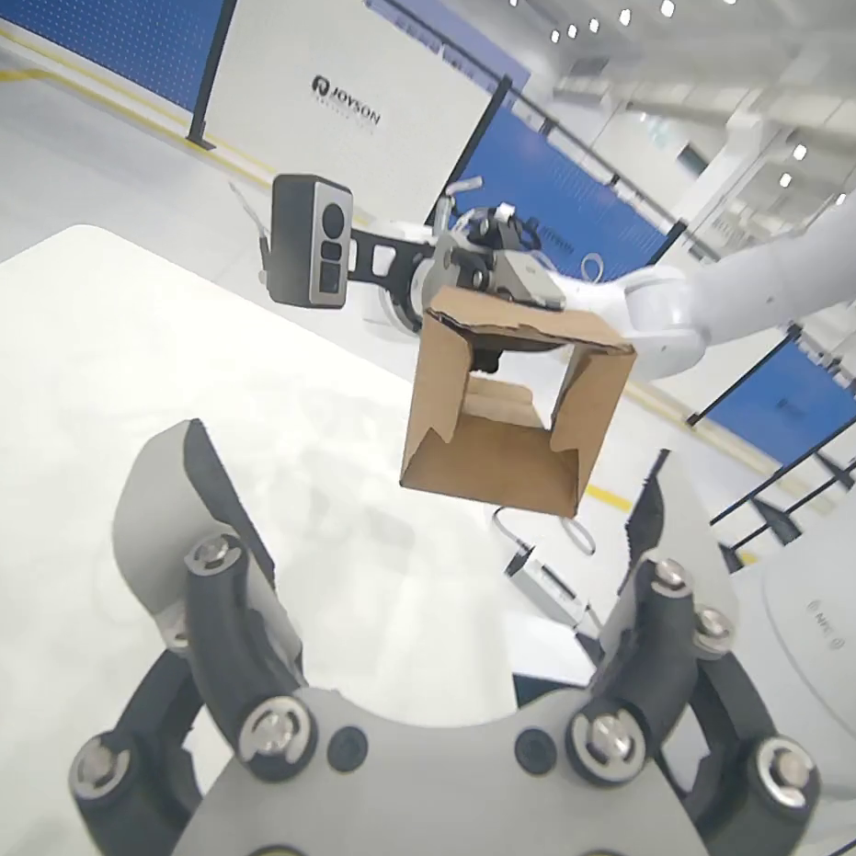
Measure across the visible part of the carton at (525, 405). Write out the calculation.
Physical span ≈ 7.8 cm
Endpoints: (414, 384), (609, 421)
Span in pixels = sqrt((609 - 414)^2 + (421 - 384)^2) = 198 px
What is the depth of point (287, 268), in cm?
23.3
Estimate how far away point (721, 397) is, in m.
3.82
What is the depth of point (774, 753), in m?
0.06
